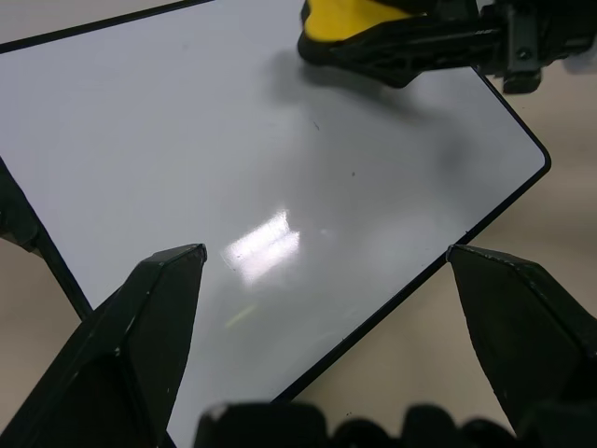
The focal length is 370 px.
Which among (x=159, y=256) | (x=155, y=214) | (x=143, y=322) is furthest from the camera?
(x=155, y=214)

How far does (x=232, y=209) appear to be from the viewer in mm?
154

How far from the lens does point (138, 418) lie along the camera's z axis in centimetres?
6.5

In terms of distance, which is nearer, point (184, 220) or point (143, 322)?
point (143, 322)

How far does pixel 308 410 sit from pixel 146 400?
0.030 metres

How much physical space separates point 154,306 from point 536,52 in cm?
17.0

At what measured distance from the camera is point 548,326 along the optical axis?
0.216 feet

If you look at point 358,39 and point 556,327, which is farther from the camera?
point 358,39

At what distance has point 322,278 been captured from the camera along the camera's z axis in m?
0.156

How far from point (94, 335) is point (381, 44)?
15.2cm

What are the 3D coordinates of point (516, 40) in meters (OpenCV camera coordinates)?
(0.089, -0.076, 0.146)

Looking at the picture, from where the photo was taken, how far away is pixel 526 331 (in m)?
0.071

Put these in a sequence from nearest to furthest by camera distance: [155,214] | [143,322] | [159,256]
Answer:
1. [143,322]
2. [159,256]
3. [155,214]

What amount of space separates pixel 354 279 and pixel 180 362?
3.69 inches

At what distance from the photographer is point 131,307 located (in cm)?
6.5

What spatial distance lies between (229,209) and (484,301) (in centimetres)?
10.2

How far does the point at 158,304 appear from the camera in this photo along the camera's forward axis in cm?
7.0

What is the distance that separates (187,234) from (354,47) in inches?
4.21

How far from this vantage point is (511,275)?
0.250ft

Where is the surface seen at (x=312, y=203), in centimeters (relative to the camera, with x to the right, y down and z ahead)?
(0.7, -1.0, 16.6)

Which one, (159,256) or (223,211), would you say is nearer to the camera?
(159,256)

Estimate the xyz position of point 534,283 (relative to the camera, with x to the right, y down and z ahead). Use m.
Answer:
(0.047, 0.011, 0.072)

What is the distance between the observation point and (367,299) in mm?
159
